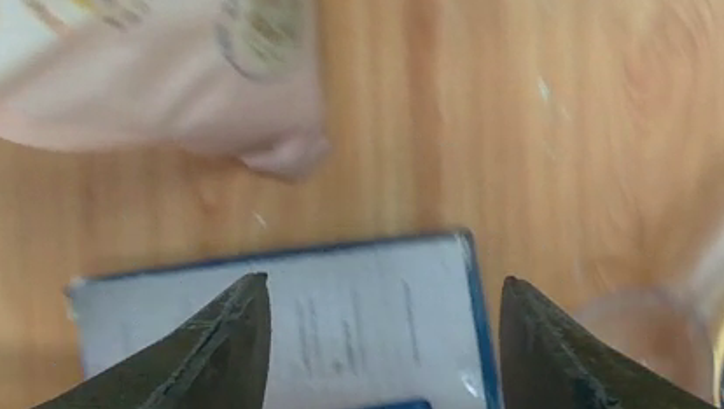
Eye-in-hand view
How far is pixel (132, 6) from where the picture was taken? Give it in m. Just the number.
0.249
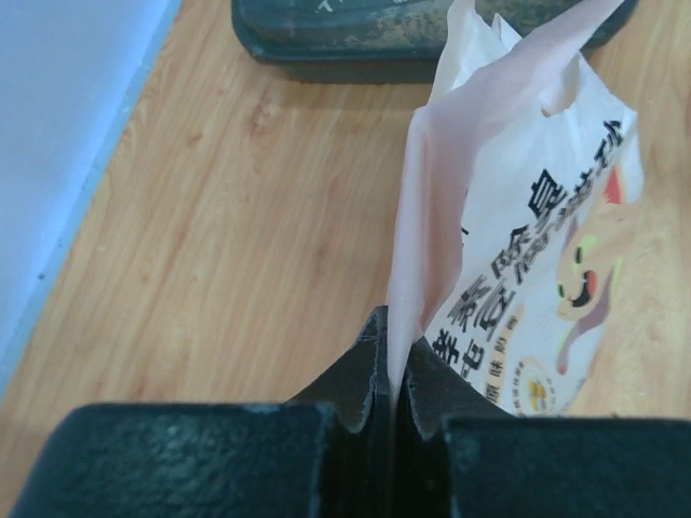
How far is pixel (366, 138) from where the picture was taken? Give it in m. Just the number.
0.445
